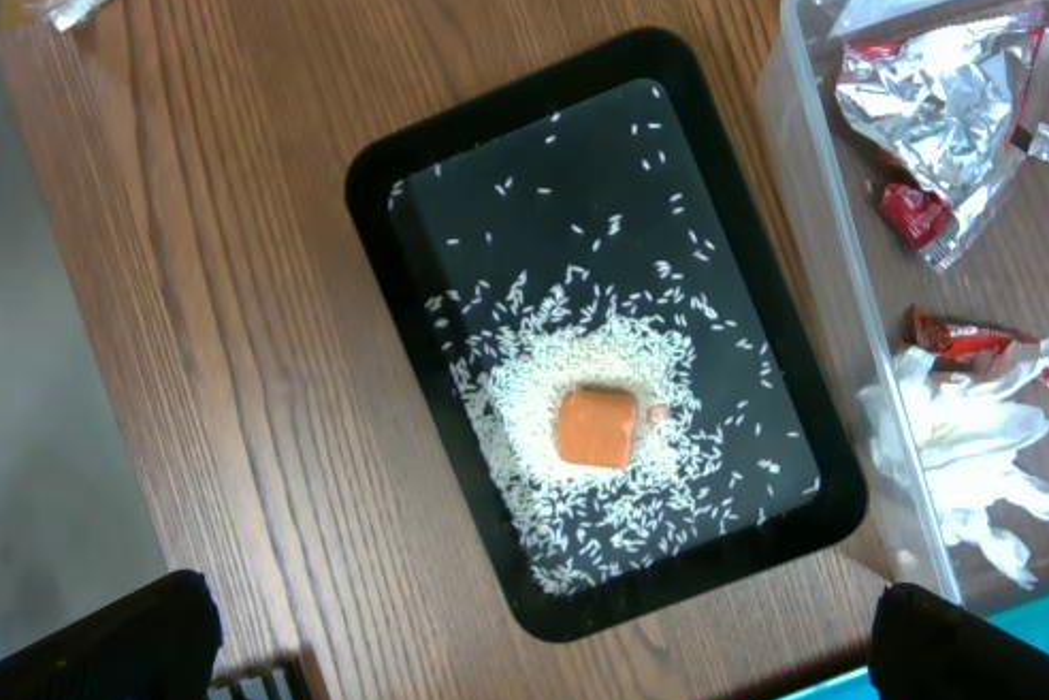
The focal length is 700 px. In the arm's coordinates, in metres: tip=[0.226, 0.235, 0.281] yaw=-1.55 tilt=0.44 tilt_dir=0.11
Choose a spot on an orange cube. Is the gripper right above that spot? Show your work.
Orange cube: pixel (598, 415)
Going straight down, the gripper lands at: (566, 422)
Gap right in the picture ~ 0.016 m
Gap up in the picture ~ 0.005 m
Picture right, in the arm's axes = (cos(yaw), sin(yaw)) = (cos(-1.55), sin(-1.55)) = (0.021, -1.000)
Picture up, in the arm's axes = (-sin(yaw), cos(yaw)) = (1.000, 0.021)
Move = gap right * picture right + gap up * picture up = 0.016 * (0.021, -1.000) + 0.005 * (1.000, 0.021) = (0.005, -0.016) m
New position = tip + move = (0.226, 0.235) + (0.005, -0.016) = (0.231, 0.219) m
Length of the move = sqrt(0.005**2 + (-0.016)**2) = 0.017 m
Lined up (within 0.02 m)? 0.017 < 0.02, so yes
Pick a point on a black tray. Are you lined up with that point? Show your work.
Black tray: pixel (644, 54)
Going straight down, the gripper lands at: (566, 422)
Gap right in the picture ~ 0.040 m
Gap up in the picture ~ 0.194 m
Picture right, in the arm's axes = (cos(yaw), sin(yaw)) = (cos(-1.55), sin(-1.55)) = (0.021, -1.000)
Picture up, in the arm's axes = (-sin(yaw), cos(yaw)) = (1.000, 0.021)
Move = gap right * picture right + gap up * picture up = 0.040 * (0.021, -1.000) + 0.194 * (1.000, 0.021) = (0.195, -0.036) m
New position = tip + move = (0.226, 0.235) + (0.195, -0.036) = (0.421, 0.199) m
Length of the move = sqrt(0.195**2 + (-0.036)**2) = 0.198 m
Lined up (within 0.02 m)? 0.198 >= 0.02, so no
